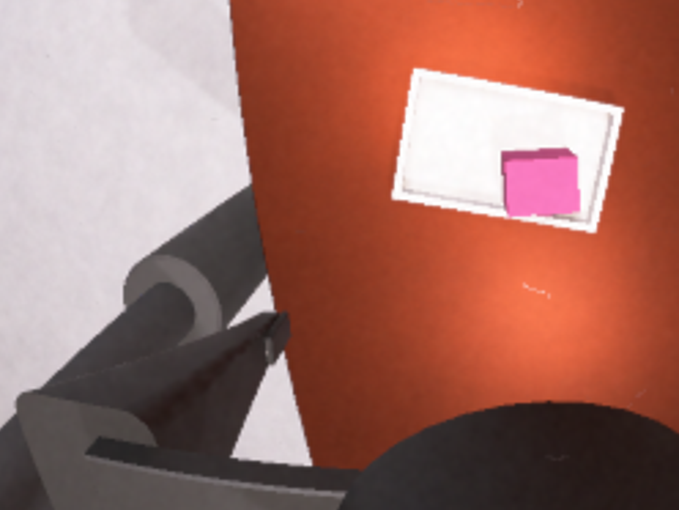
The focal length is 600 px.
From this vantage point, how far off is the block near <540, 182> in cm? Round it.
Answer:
36 centimetres
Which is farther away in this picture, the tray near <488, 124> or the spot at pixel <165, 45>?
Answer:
the spot at pixel <165, 45>
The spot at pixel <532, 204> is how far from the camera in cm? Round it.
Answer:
37 centimetres
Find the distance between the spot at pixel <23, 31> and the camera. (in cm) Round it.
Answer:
114 centimetres
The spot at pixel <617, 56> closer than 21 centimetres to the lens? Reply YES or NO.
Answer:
NO
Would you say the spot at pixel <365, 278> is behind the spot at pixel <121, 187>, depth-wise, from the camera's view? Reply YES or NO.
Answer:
NO
